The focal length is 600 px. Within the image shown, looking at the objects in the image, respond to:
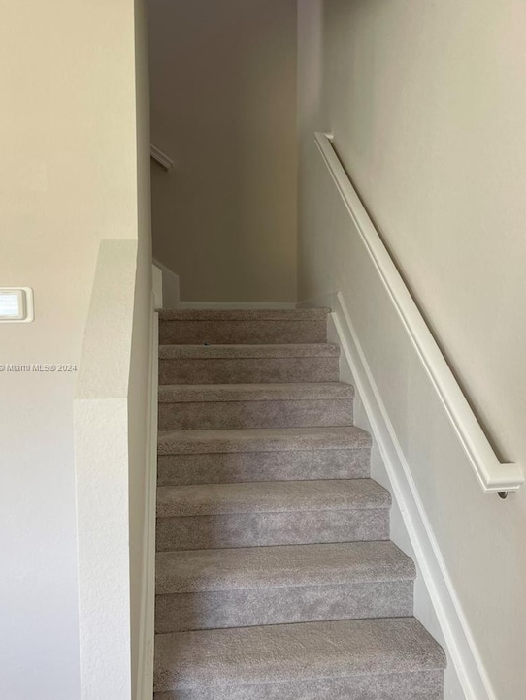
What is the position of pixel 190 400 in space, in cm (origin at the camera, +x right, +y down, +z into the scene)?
(-32, 22, 263)

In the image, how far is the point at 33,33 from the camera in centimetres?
199

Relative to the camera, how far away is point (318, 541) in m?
2.29

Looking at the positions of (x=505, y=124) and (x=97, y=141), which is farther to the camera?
(x=97, y=141)

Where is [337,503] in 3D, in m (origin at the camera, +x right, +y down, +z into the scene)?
(0.28, 0.59, 2.28)

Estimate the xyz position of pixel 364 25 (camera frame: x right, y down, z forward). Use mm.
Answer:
(464, -1483, 2798)

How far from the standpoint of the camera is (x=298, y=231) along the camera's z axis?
4.31 metres

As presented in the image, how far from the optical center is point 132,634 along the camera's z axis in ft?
5.20

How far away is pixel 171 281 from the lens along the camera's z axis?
173 inches

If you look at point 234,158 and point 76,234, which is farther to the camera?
point 234,158

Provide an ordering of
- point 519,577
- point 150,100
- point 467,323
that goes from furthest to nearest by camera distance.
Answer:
1. point 150,100
2. point 467,323
3. point 519,577

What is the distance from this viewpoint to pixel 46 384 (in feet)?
6.83

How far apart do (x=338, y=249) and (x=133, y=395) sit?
1775 millimetres

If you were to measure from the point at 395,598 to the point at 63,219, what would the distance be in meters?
1.75

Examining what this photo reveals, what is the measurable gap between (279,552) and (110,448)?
3.19 feet

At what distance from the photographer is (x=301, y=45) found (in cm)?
417

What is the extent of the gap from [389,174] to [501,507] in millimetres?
1460

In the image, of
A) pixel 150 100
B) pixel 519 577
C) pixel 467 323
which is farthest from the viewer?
pixel 150 100

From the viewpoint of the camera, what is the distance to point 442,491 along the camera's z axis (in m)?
1.92

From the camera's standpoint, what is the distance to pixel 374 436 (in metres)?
2.51

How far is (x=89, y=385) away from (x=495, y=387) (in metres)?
1.08

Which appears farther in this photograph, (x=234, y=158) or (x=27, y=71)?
(x=234, y=158)

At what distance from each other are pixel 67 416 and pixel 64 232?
0.64 metres
